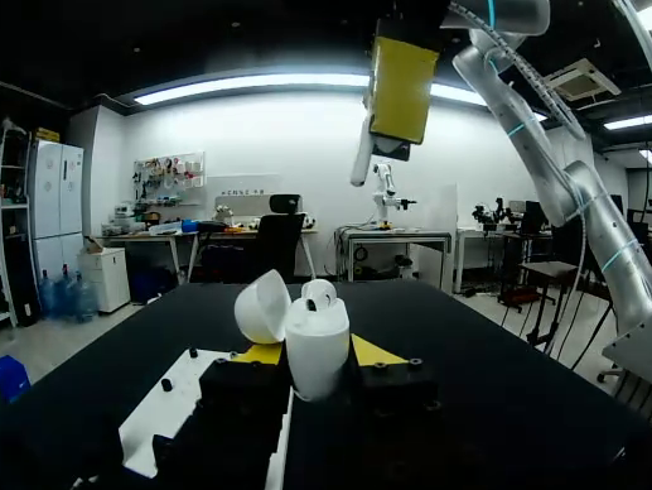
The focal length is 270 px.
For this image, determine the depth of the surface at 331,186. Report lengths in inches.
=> around 122.7 inches
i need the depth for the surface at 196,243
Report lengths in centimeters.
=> around 256.1 centimeters
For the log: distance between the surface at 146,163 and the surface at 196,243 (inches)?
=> around 62.1 inches
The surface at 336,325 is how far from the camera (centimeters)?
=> around 10.2 centimeters
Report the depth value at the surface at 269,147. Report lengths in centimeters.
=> around 303.5 centimeters
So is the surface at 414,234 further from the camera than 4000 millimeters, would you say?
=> no
